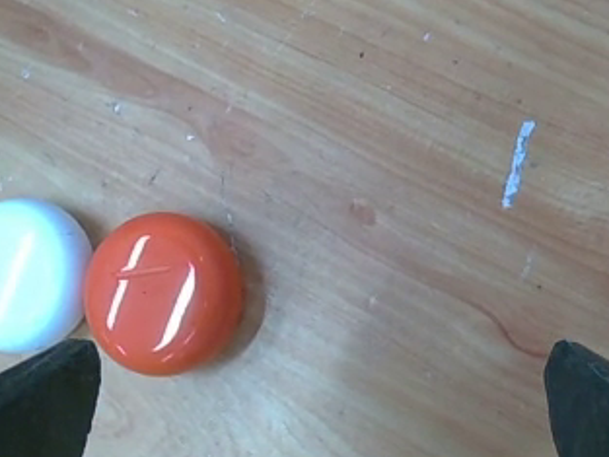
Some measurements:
In the real scene, the point at (427, 78) and the point at (401, 59) are separated by 1.0 centimetres, point to point.
The point at (131, 175) appears at a camera distance of 25.4 centimetres.
The point at (499, 212) is at a depth of 21.6 centimetres.
In this photo, of the point at (133, 216) and the point at (512, 265), the more distant one is the point at (133, 216).
The distance from the camera to the point at (401, 59) is 23.1 centimetres.
The vector from the point at (133, 216) to the point at (512, 265) has a length of 12.3 centimetres.
